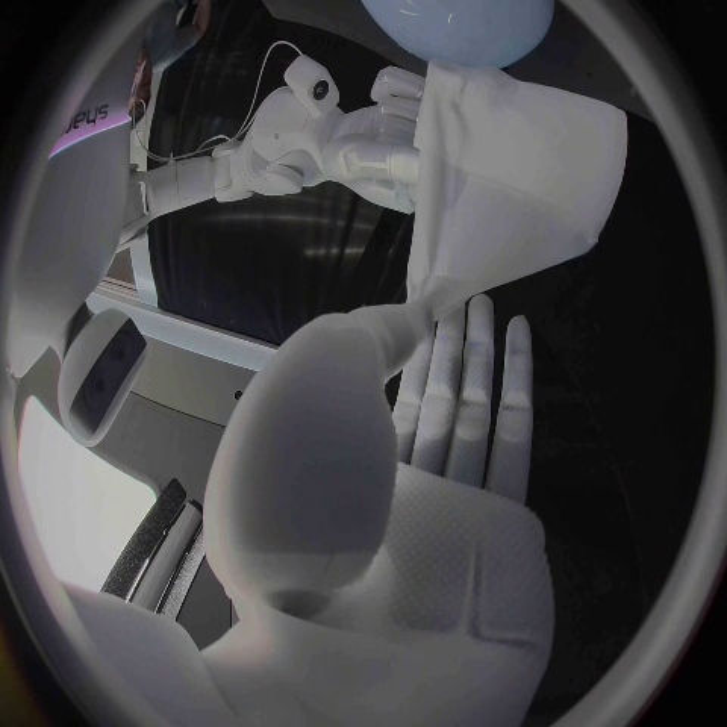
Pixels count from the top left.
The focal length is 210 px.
Q1. the spot at 244,336 further than 0.7 meters from cam
A) Yes B) No
A1. A

Q2. the spot at 203,184 further than 0.2 meters from cam
A) No B) Yes
A2. B

Q3. the spot at 203,246 further than 0.7 meters from cam
A) No B) Yes
A3. B

Q4. the spot at 190,367 further than 0.8 meters from cam
A) Yes B) No
A4. A

Q5. the spot at 391,247 further than 2 meters from cam
A) Yes B) No
A5. B

Q6. the spot at 291,276 further than 0.6 meters from cam
A) No B) Yes
A6. B

Q7. How far is the spot at 306,261 from me, looking through this camera?
A) 2.543 meters B) 5.218 meters C) 0.604 meters D) 1.240 meters
A7. D

